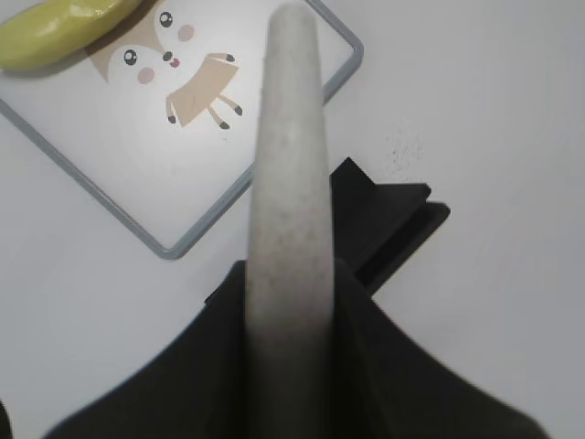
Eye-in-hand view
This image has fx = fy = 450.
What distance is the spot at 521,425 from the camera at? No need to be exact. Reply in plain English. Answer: Its depth is about 6 cm.
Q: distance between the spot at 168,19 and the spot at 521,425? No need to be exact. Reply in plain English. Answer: Roughly 35 cm in a straight line.
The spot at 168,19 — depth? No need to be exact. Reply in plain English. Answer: Approximately 34 cm.
